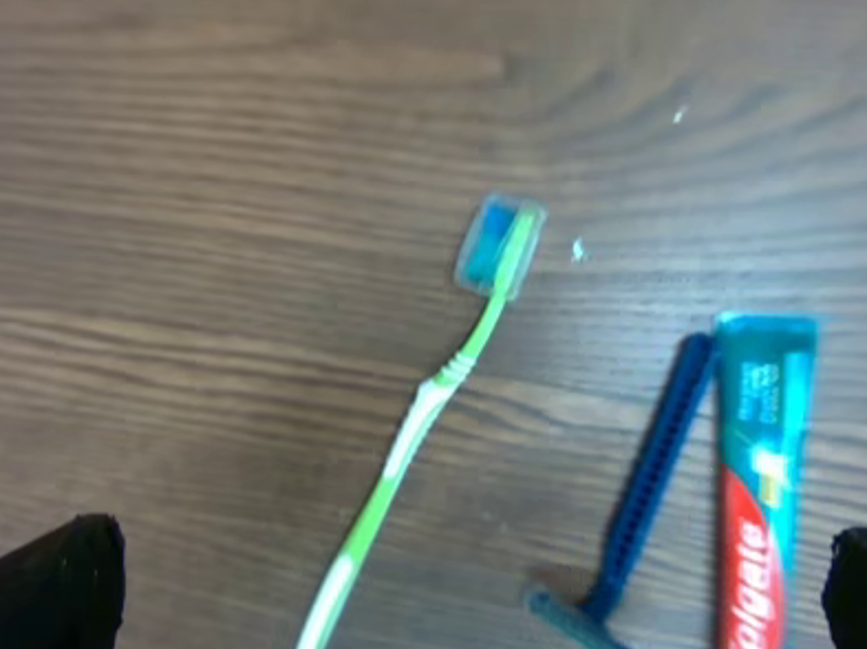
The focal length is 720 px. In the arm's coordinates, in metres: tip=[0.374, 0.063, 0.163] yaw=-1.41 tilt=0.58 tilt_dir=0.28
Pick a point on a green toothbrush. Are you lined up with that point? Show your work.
Green toothbrush: at (495, 252)
Spot straight below the gripper: (514, 446)
Gap right in the picture ≈ -0.007 m
Gap up in the picture ≈ 0.070 m
Picture right, in the arm's axes = (cos(yaw), sin(yaw)) = (cos(-1.41), sin(-1.41)) = (0.160, -0.987)
Picture up, in the arm's axes = (-sin(yaw), cos(yaw)) = (0.987, 0.160)
Move = gap right · picture right + gap up · picture up = -0.007 · (0.160, -0.987) + 0.070 · (0.987, 0.160) = (0.068, 0.018) m
New position = tip + move = (0.374, 0.063) + (0.068, 0.018) = (0.442, 0.081) m
Length of the move = √(0.068² + 0.018²) = 0.070 m
Lined up (within 0.02 m)? 0.070 ≥ 0.02, so no
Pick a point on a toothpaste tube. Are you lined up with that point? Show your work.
Toothpaste tube: at (766, 341)
Spot straight below the gripper: (514, 446)
Gap right in the picture ≈ 0.087 m
Gap up in the picture ≈ 0.039 m
Picture right, in the arm's axes = (cos(yaw), sin(yaw)) = (cos(-1.41), sin(-1.41)) = (0.160, -0.987)
Picture up, in the arm's axes = (-sin(yaw), cos(yaw)) = (0.987, 0.160)
Move = gap right · picture right + gap up · picture up = 0.087 · (0.160, -0.987) + 0.039 · (0.987, 0.160) = (0.052, -0.080) m
New position = tip + move = (0.374, 0.063) + (0.052, -0.080) = (0.426, -0.017) m
Length of the move = √(0.052² + (-0.080)²) = 0.095 m
Lined up (within 0.02 m)? 0.095 ≥ 0.02, so no
